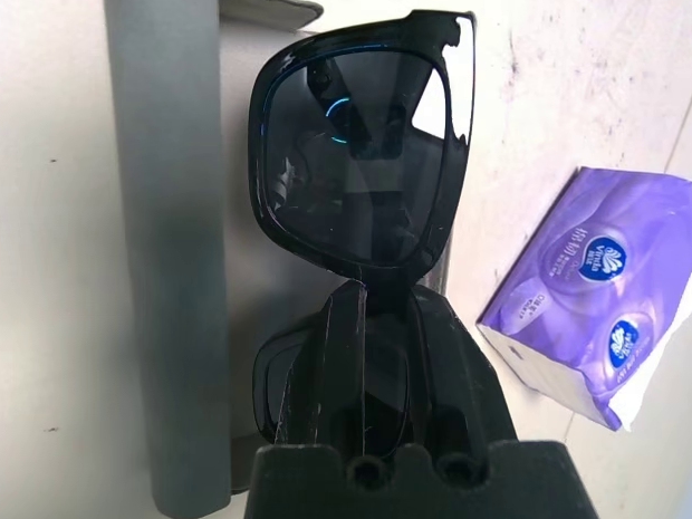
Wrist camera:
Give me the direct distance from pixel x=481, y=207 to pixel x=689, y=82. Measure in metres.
Somewhere around 0.247 m.

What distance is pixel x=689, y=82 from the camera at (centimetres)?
I'd say 33.5 cm.

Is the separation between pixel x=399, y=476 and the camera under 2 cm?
No

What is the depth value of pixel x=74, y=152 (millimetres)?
I'd estimate 111 mm.

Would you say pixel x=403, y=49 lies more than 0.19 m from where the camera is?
No

